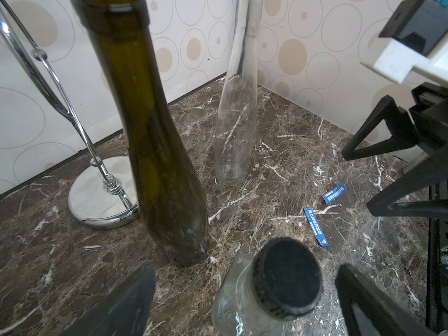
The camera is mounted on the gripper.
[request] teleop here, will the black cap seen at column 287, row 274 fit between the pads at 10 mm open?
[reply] No.
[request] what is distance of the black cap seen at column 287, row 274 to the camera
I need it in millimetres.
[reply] 76 mm.
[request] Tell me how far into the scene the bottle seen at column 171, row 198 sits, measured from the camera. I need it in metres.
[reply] 0.170 m.
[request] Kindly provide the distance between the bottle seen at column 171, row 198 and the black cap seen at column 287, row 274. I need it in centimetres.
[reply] 12.7 cm.
